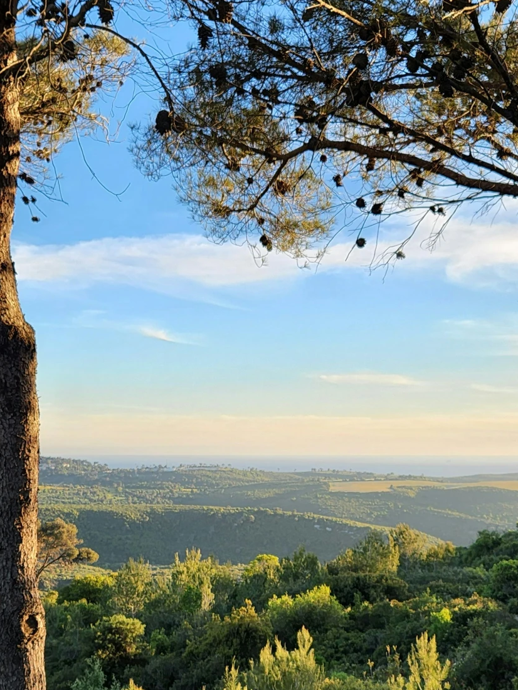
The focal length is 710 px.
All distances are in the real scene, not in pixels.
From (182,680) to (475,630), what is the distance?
25.2 ft

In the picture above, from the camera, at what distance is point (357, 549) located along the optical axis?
89.3 feet

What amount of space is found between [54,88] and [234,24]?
1.86m

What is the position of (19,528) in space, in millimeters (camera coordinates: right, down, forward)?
(-1463, 1148, 4304)

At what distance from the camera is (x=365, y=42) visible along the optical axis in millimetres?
4347

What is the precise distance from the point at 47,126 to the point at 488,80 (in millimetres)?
3468

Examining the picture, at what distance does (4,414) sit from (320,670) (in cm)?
950

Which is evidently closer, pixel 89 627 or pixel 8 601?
pixel 8 601

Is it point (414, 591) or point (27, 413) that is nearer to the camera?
point (27, 413)

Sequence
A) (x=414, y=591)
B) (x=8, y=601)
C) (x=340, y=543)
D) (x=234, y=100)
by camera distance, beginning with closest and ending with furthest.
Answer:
(x=8, y=601)
(x=234, y=100)
(x=414, y=591)
(x=340, y=543)

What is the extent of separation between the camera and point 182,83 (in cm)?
505

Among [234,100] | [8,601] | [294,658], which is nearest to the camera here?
[8,601]

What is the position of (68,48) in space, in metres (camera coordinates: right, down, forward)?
(-1.07, -1.63, 4.48)

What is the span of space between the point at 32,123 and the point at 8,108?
158 centimetres

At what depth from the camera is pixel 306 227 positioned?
238 inches

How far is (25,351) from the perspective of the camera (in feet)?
14.8

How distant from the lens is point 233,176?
225 inches

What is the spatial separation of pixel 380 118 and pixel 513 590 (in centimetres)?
1858

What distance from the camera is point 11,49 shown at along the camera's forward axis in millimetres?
4649

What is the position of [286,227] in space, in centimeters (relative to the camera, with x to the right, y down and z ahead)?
(25, -91, 604)

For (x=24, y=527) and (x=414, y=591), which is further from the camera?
(x=414, y=591)

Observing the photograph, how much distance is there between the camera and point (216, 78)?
15.7ft

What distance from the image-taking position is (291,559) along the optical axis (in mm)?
27005
